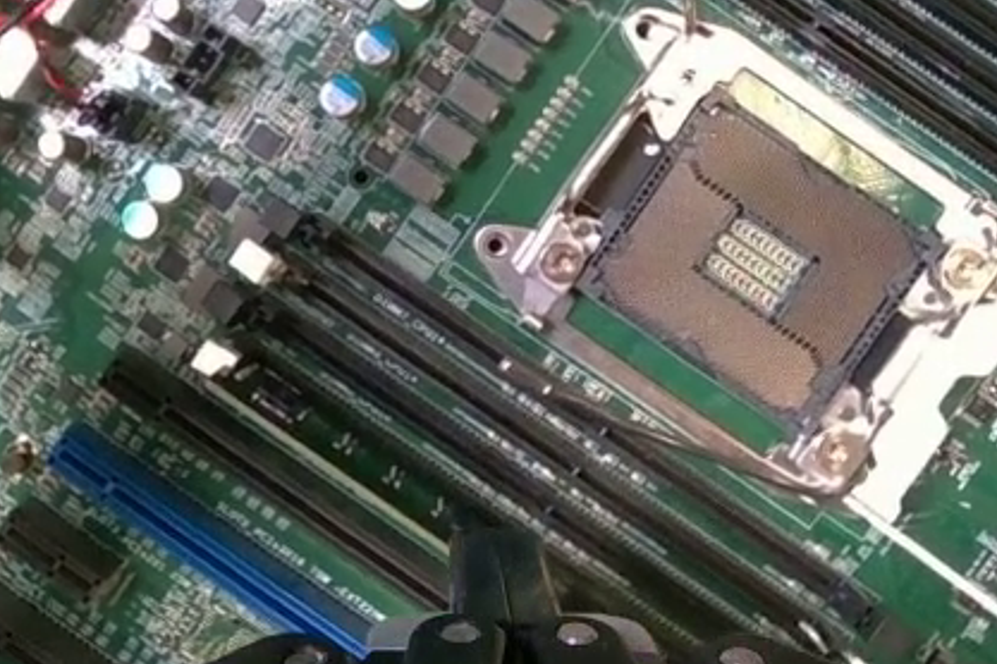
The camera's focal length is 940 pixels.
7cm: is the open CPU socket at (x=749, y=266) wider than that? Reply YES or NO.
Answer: YES
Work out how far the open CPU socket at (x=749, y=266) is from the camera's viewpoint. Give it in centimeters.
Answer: 20.3cm
